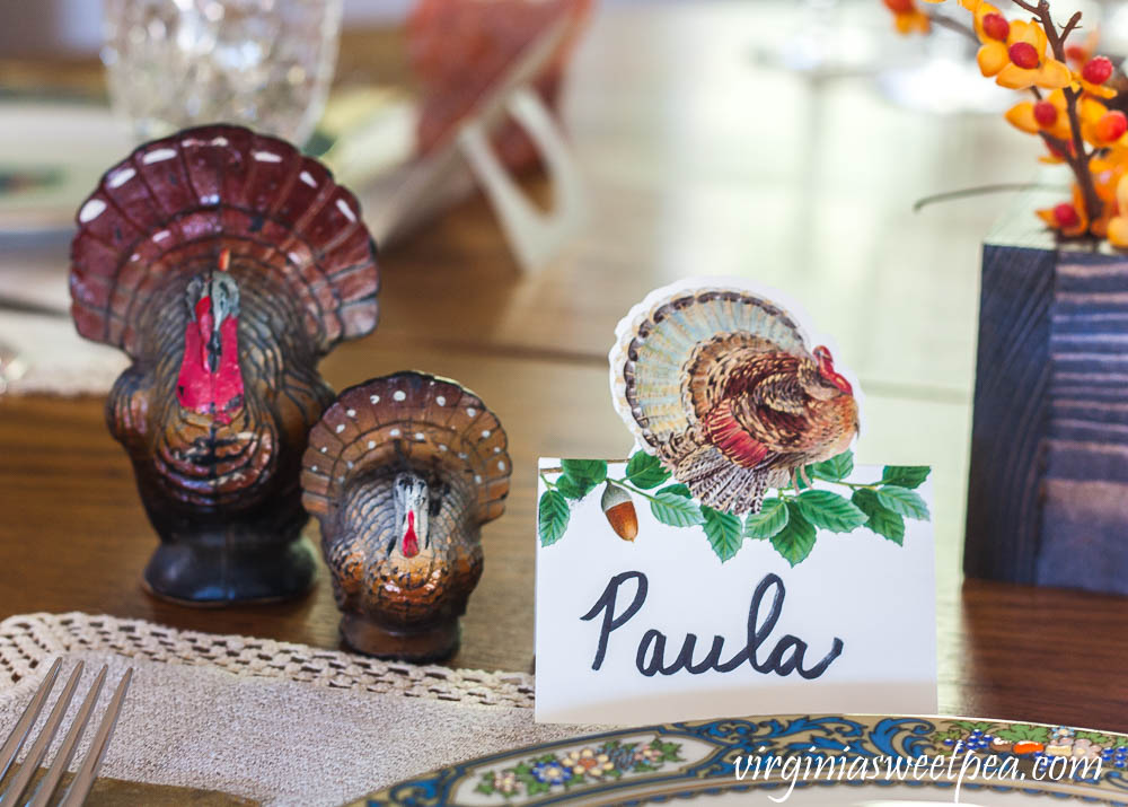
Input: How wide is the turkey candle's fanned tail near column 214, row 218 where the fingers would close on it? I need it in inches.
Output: Roughly 2.7 in.
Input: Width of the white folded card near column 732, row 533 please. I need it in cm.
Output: Roughly 8.5 cm.
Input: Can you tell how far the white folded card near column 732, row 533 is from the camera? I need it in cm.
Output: Roughly 44.4 cm.
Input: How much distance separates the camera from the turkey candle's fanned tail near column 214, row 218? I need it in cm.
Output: Roughly 47.7 cm.
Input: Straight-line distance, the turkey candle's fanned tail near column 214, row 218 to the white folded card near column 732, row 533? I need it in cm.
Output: Roughly 14.3 cm.
